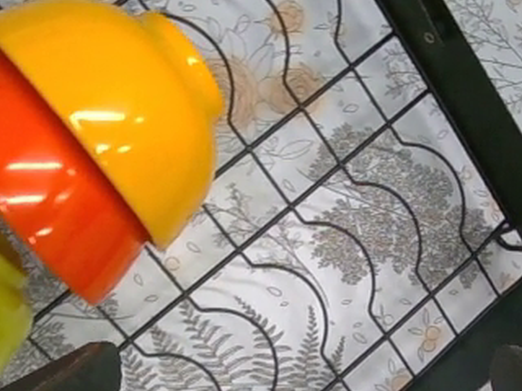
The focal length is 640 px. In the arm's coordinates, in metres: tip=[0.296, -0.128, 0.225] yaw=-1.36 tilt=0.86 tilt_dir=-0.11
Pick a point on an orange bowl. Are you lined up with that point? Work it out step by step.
Orange bowl: at (5, 139)
Going straight down, the gripper lands at: (175, 286)
Error right in the image ≈ -0.071 m
Error up in the image ≈ 0.059 m
Image right, in the arm's axes = (cos(yaw), sin(yaw)) = (cos(-1.36), sin(-1.36)) = (0.209, -0.978)
Image up, in the arm's axes = (-sin(yaw), cos(yaw)) = (0.978, 0.209)
Move = error right × image right + error up × image up = -0.071 × (0.209, -0.978) + 0.059 × (0.978, 0.209) = (0.043, 0.082) m
New position = tip + move = (0.296, -0.128) + (0.043, 0.082) = (0.339, -0.046) m
Distance to move = √(0.043² + 0.082²) = 0.093 m
Lined up (within 0.02 m)? 0.093 ≥ 0.02, so no
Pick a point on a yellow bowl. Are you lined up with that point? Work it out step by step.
Yellow bowl: at (124, 80)
Going straight down, the gripper lands at: (175, 286)
Error right in the image ≈ -0.034 m
Error up in the image ≈ 0.082 m
Image right, in the arm's axes = (cos(yaw), sin(yaw)) = (cos(-1.36), sin(-1.36)) = (0.209, -0.978)
Image up, in the arm's axes = (-sin(yaw), cos(yaw)) = (0.978, 0.209)
Move = error right × image right + error up × image up = -0.034 × (0.209, -0.978) + 0.082 × (0.978, 0.209) = (0.073, 0.050) m
New position = tip + move = (0.296, -0.128) + (0.073, 0.050) = (0.369, -0.078) m
Distance to move = √(0.073² + 0.050²) = 0.088 m
Lined up (within 0.02 m)? 0.088 ≥ 0.02, so no
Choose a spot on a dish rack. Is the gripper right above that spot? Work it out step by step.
Dish rack: at (376, 65)
Going straight down, the gripper lands at: (175, 286)
Error right in the image ≈ 0.112 m
Error up in the image ≈ 0.124 m
Image right, in the arm's axes = (cos(yaw), sin(yaw)) = (cos(-1.36), sin(-1.36)) = (0.209, -0.978)
Image up, in the arm's axes = (-sin(yaw), cos(yaw)) = (0.978, 0.209)
Move = error right × image right + error up × image up = 0.112 × (0.209, -0.978) + 0.124 × (0.978, 0.209) = (0.145, -0.084) m
New position = tip + move = (0.296, -0.128) + (0.145, -0.084) = (0.441, -0.212) m
Distance to move = √(0.145² + (-0.084)²) = 0.168 m
Lined up (within 0.02 m)? 0.168 ≥ 0.02, so no
